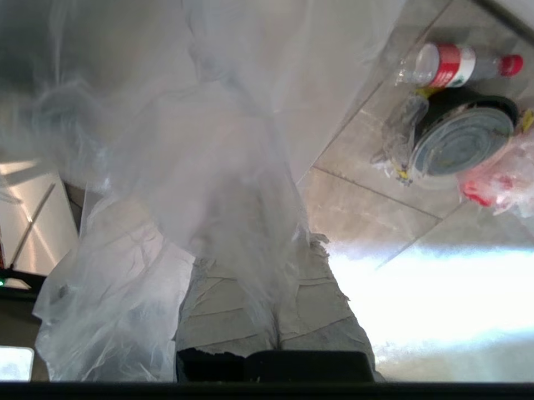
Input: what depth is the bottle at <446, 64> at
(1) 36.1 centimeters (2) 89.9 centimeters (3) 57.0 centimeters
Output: (3) 57.0 centimeters
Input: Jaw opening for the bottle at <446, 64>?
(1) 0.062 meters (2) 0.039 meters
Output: (1) 0.062 meters
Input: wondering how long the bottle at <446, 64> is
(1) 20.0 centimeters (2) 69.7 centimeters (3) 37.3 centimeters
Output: (1) 20.0 centimeters
